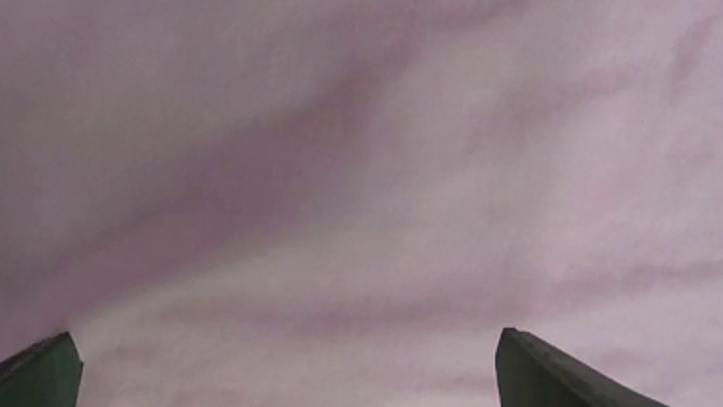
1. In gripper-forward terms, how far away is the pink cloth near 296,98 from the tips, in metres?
Roughly 0.047 m
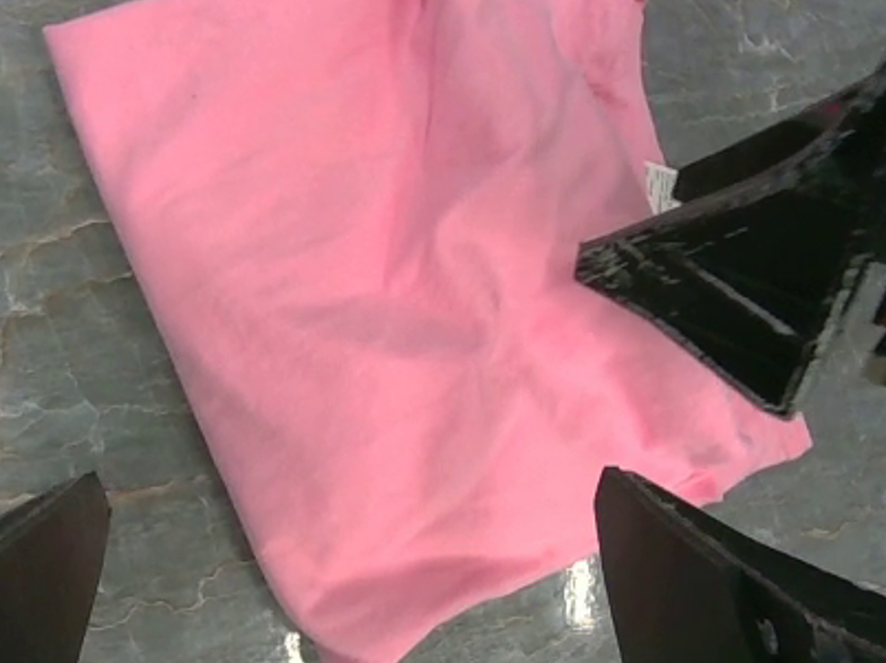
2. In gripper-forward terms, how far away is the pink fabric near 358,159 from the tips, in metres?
Roughly 0.174 m
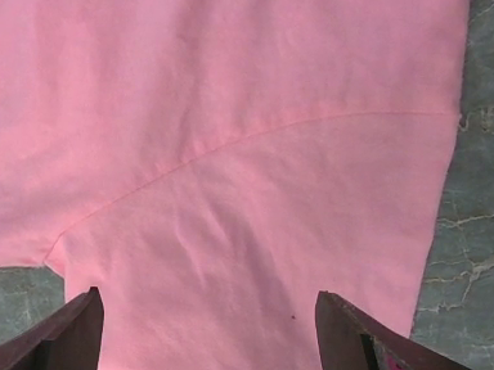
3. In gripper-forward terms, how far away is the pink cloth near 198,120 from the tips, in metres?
Roughly 0.108 m
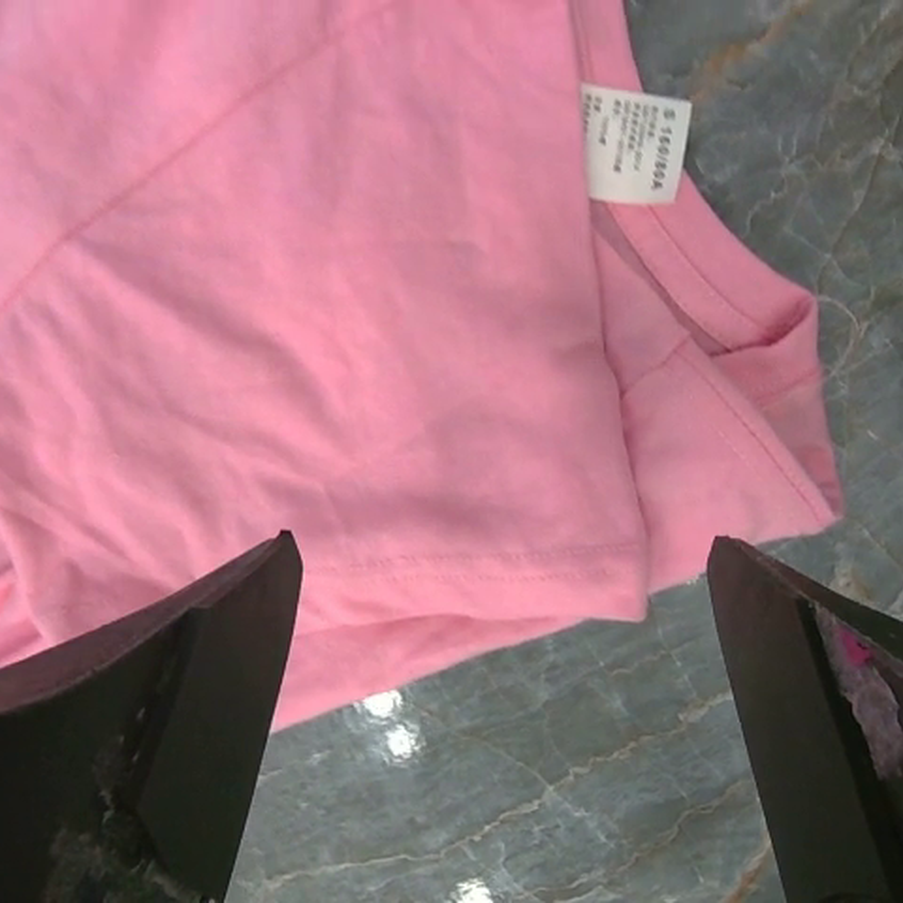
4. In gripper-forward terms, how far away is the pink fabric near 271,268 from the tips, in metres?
Roughly 0.096 m
